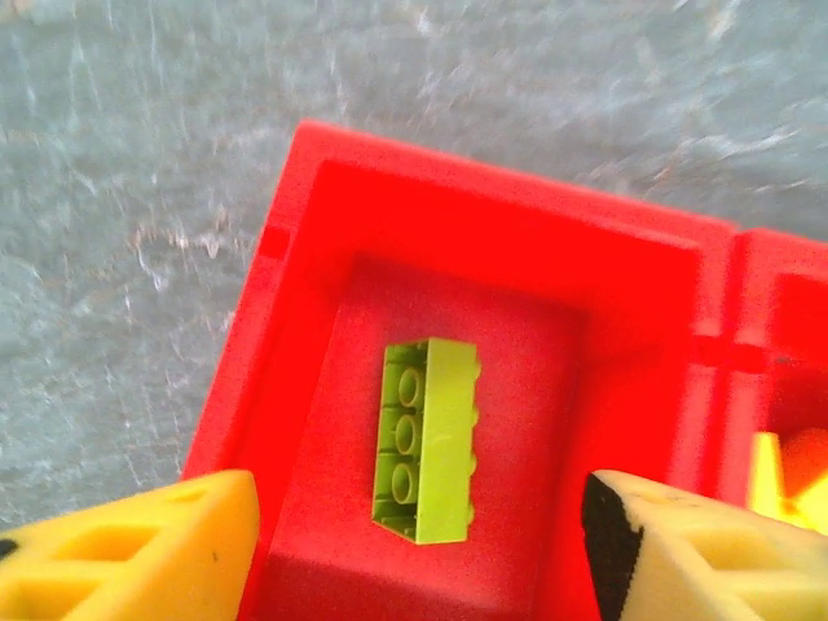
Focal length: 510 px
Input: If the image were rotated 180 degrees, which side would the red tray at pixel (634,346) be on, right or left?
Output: left
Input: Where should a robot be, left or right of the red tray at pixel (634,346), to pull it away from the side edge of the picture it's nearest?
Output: left
